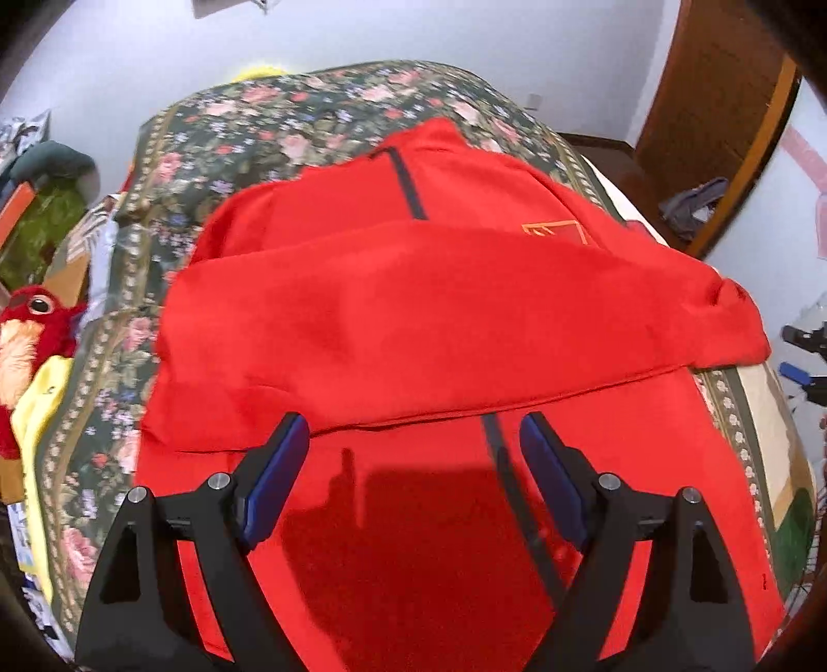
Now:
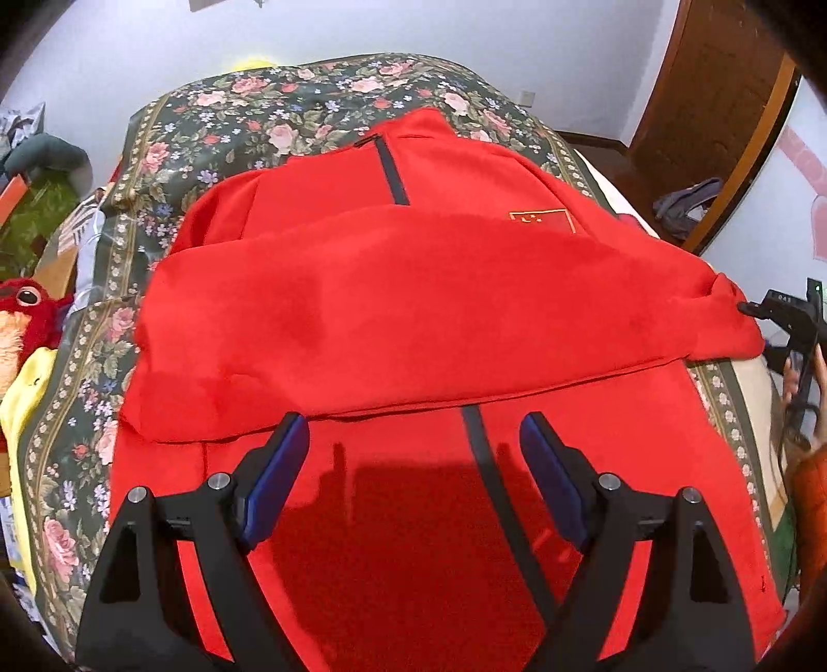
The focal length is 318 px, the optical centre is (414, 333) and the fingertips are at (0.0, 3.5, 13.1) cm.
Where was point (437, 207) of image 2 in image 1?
[455, 221]
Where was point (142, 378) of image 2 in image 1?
[164, 388]
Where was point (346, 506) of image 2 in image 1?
[358, 510]
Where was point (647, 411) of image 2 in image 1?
[656, 416]
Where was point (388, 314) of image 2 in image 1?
[406, 325]
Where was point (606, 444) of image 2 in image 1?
[618, 449]
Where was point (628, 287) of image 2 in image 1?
[638, 297]
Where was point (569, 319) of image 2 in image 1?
[583, 329]
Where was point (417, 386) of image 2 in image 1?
[436, 396]
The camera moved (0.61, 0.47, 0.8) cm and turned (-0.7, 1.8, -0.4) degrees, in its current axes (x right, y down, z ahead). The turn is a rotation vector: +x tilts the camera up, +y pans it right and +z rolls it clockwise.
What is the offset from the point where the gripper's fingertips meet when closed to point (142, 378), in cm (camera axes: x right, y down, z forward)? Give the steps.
Match in image 1: (164, 388)
Lens distortion: too large to triangulate
Estimated depth ~ 19.2 cm
Right of the camera ~ -22.9 cm
Down from the camera ~ 3.8 cm
Offset = (right, down, depth) - fingertips = (-22.9, 3.8, 19.2) - (0.0, 3.5, 13.1) = (-22.9, 0.3, 6.1) cm
Would closing now pinch that exact spot? no
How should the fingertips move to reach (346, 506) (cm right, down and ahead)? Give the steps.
Match in image 1: (358, 510)
Lens distortion: too large to triangulate
Estimated depth ~ 14.6 cm
Right of the camera ~ -3.6 cm
Down from the camera ~ 9.1 cm
Offset = (right, down, depth) - fingertips = (-3.6, 9.1, 14.6) - (0.0, 3.5, 13.1) = (-3.6, 5.6, 1.5) cm
Would closing now pinch that exact spot? no
